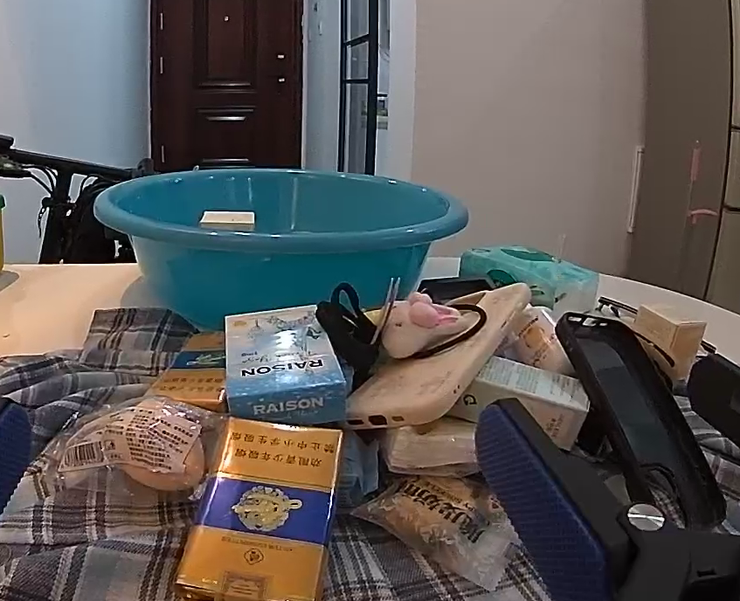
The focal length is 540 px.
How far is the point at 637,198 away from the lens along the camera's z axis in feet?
6.036

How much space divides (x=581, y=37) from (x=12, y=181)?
189.6 cm

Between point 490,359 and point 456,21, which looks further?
point 456,21

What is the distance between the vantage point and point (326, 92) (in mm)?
3272

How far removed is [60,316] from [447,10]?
1473 mm

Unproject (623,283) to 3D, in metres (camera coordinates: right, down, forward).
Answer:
(0.314, -0.013, 0.610)

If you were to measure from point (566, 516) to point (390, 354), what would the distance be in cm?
21.8

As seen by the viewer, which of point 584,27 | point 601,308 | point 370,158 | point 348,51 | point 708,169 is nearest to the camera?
point 601,308

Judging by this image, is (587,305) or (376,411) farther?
(587,305)

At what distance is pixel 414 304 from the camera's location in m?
0.304

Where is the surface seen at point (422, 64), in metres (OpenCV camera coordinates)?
(0.180, -0.697, 1.504)

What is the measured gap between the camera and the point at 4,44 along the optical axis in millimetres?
1143

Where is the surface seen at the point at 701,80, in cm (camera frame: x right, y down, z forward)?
(112.4, -64.8, 139.9)

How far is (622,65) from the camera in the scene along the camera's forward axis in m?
1.651

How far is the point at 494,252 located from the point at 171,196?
0.344 meters

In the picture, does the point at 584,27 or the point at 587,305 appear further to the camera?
the point at 584,27

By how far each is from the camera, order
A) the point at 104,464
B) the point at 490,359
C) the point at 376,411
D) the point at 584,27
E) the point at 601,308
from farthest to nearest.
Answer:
the point at 584,27 → the point at 601,308 → the point at 490,359 → the point at 376,411 → the point at 104,464

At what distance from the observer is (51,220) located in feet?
2.344

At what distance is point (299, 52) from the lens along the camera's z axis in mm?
3749

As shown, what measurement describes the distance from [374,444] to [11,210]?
150.6 centimetres

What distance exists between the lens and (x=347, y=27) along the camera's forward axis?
8.976ft

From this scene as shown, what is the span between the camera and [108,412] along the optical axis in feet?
0.771

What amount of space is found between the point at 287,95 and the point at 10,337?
385.7cm
